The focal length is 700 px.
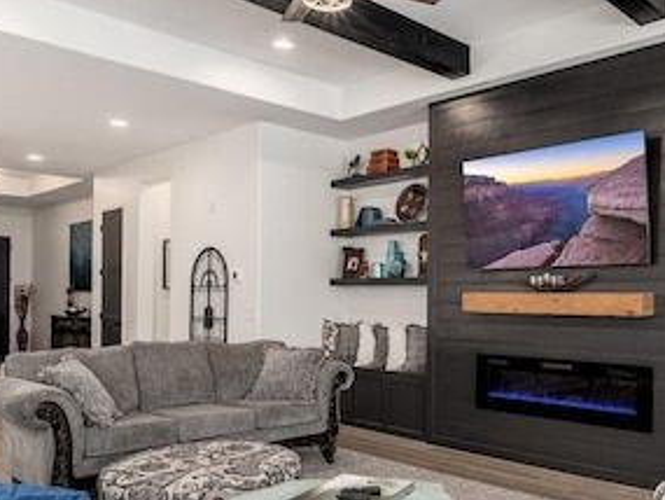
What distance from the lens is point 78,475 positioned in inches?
161

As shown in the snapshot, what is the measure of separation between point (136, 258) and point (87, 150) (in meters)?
1.30

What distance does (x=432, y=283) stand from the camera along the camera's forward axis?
577 centimetres

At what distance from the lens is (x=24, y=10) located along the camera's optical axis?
4.70 m

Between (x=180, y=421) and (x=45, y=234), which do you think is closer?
(x=180, y=421)

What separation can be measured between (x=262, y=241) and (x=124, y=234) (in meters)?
2.89

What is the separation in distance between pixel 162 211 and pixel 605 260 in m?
5.77

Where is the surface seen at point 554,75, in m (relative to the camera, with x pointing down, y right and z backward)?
(-1.26, 1.62, -4.96)

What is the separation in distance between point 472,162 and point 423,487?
319 centimetres

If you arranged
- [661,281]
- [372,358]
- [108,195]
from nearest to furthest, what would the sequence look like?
[661,281] → [372,358] → [108,195]

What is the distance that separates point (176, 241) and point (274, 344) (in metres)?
2.59

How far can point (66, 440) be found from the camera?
4.05m

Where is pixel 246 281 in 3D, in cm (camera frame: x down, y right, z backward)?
(31, -77, -668)

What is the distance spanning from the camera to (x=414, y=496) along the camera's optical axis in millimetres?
2649

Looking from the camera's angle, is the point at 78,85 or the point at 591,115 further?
the point at 78,85

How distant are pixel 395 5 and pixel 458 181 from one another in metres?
1.49

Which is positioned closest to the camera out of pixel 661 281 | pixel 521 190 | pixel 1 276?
pixel 661 281

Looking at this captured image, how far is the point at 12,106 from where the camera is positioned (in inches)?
249

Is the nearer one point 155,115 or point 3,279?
point 155,115

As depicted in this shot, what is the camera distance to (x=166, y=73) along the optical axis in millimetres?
5320

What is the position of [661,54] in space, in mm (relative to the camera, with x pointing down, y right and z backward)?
(-1254, 2123, -4303)

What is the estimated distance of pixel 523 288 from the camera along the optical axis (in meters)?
5.04

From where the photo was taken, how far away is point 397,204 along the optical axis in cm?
660
